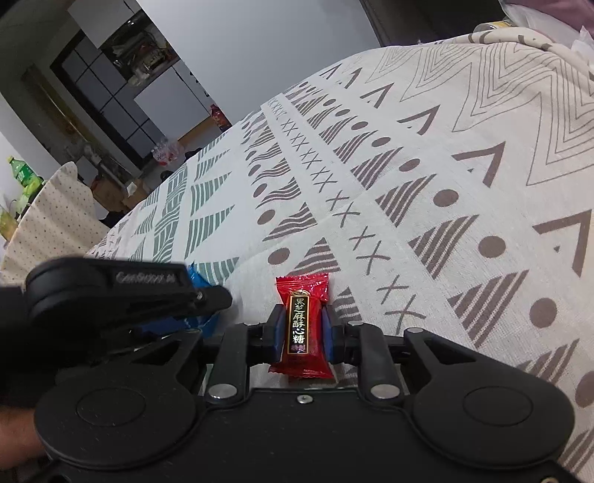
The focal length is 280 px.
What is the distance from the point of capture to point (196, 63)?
1.050 m

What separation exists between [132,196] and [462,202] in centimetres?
215.3

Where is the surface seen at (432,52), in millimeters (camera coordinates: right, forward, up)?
(146, 236, 219)

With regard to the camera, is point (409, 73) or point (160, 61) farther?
point (160, 61)

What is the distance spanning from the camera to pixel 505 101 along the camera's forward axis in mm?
160

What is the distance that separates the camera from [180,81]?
6.581 feet

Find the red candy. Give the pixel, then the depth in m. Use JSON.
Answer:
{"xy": [302, 327], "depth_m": 0.125}

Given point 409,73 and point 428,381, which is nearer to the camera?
point 428,381

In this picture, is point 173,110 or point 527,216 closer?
point 527,216

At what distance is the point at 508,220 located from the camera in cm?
12.7

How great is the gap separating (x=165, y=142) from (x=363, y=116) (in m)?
2.534

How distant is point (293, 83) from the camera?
125.0cm

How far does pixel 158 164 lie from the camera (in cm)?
247.2

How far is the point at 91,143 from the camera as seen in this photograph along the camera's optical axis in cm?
234.1

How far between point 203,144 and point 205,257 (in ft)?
6.911

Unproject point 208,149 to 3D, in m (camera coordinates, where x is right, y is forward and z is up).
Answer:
(-0.178, 0.470, 0.174)

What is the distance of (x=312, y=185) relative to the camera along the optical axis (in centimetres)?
24.0

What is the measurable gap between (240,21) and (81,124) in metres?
2.654
